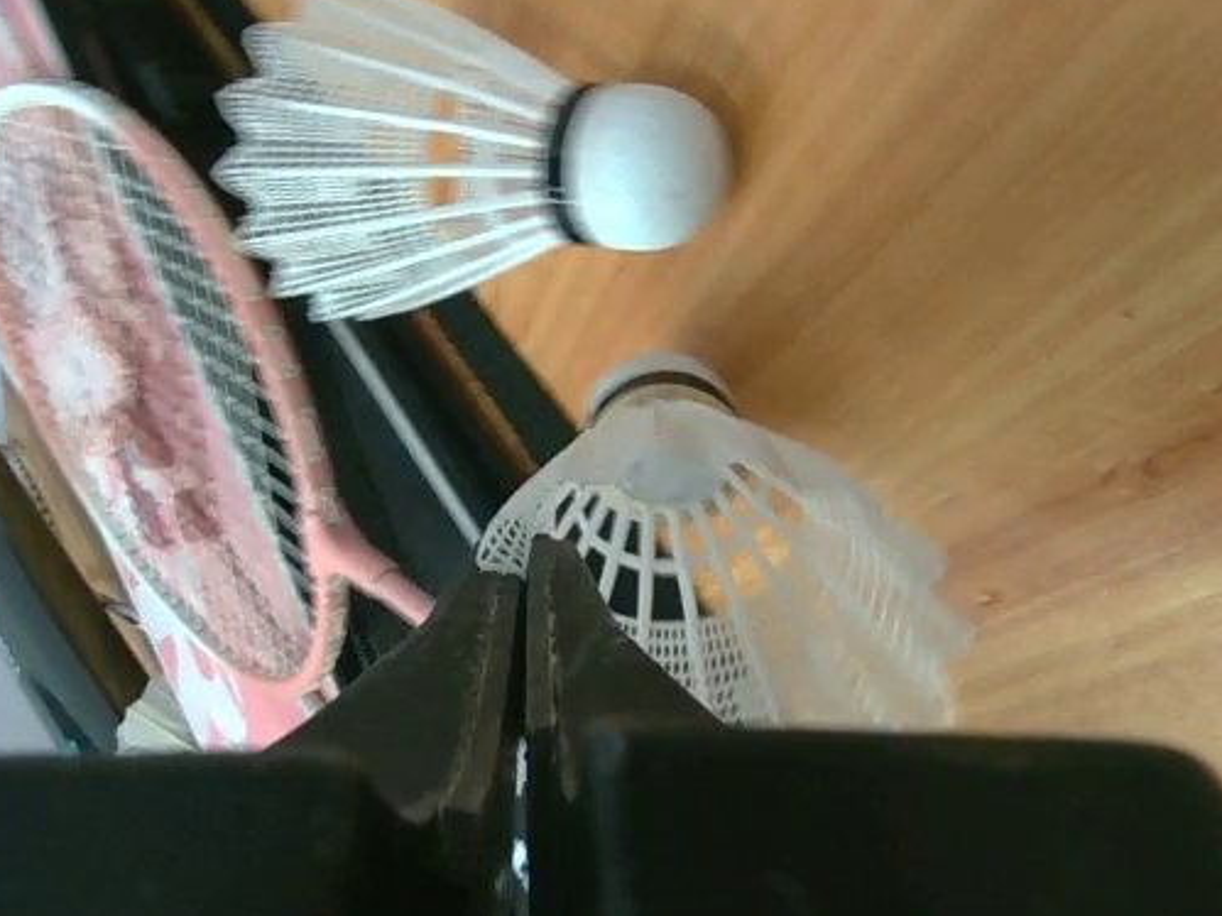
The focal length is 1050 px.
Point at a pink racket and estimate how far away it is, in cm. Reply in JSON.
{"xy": [135, 322], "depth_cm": 32.4}
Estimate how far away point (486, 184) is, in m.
0.17
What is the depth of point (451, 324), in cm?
25.2
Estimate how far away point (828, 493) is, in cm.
16.1
